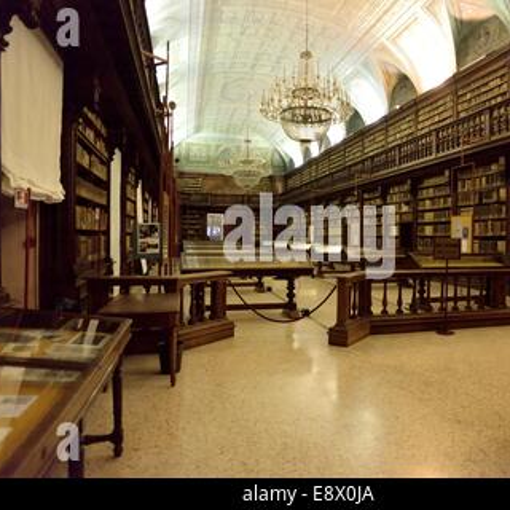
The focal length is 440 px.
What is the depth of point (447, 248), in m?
5.434
